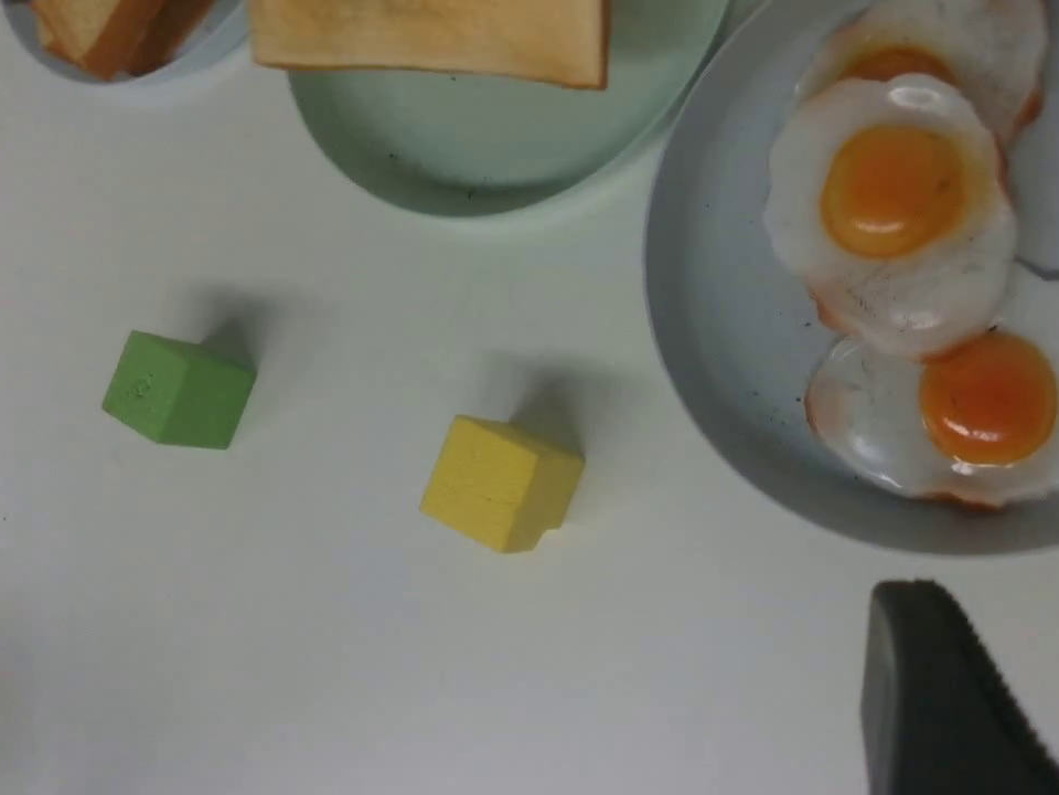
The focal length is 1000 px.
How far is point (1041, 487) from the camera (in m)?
0.281
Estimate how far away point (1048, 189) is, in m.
0.292
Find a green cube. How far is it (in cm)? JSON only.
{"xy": [178, 393], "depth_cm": 37.0}
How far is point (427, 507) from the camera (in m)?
0.323
